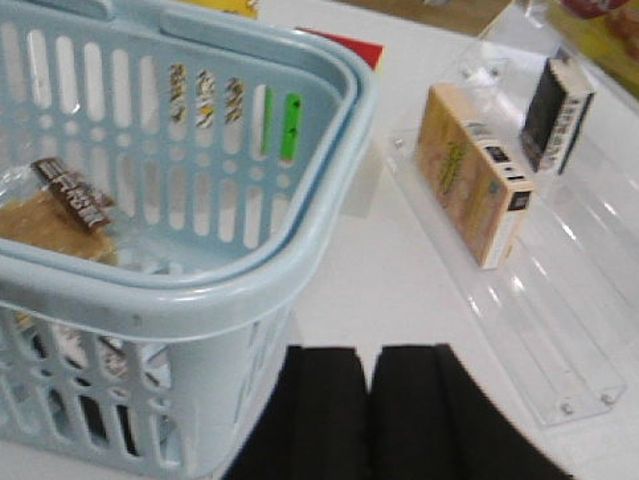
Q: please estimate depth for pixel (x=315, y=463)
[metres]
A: 0.082m
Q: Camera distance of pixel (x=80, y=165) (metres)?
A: 0.476m
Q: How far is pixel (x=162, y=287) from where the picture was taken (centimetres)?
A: 23.3cm
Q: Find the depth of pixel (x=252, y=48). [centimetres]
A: 39.3cm
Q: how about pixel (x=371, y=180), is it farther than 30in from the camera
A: no
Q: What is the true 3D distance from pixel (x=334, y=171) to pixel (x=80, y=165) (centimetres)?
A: 25.5cm
